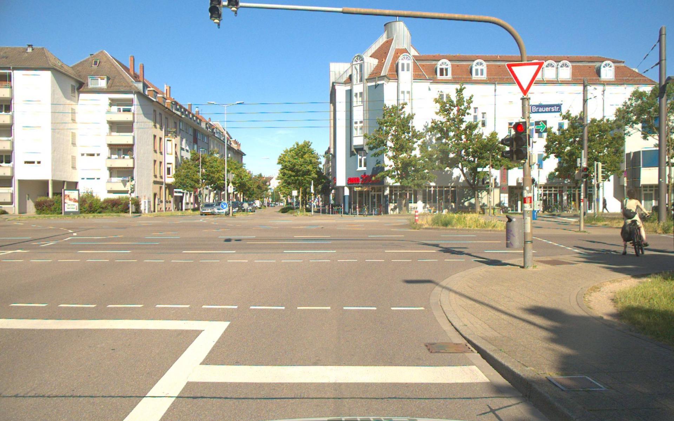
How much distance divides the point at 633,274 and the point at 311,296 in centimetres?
660

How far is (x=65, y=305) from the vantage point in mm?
8260

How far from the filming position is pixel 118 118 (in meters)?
67.2

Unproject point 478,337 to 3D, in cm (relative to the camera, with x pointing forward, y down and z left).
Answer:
(650, 142, -157)

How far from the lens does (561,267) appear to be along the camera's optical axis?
12822 millimetres

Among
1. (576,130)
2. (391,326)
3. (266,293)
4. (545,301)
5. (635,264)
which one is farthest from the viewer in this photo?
(576,130)

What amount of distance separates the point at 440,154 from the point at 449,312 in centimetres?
5548

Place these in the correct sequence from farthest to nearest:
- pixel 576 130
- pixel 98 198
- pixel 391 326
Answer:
pixel 98 198 > pixel 576 130 > pixel 391 326

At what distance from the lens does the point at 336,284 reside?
34.8 ft

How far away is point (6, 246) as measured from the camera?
62.4 feet

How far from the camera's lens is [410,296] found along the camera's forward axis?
9551 millimetres

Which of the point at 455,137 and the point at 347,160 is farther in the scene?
the point at 347,160

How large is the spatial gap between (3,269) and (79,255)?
124 inches

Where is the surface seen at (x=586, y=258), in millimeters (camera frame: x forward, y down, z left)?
(14359, 1249, -6189)

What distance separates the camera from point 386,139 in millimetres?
49863

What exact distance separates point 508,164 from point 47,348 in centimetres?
5043

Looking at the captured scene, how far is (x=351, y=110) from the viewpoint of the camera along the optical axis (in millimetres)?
62424

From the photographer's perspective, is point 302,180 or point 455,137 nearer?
point 455,137

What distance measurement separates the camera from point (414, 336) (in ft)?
22.2

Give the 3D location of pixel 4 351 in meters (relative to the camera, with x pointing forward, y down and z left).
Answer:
(5.88, 1.42, 3.50)

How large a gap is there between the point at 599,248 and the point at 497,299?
10.4 metres

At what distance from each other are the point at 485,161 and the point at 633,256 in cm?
4047

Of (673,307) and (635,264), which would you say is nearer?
(673,307)
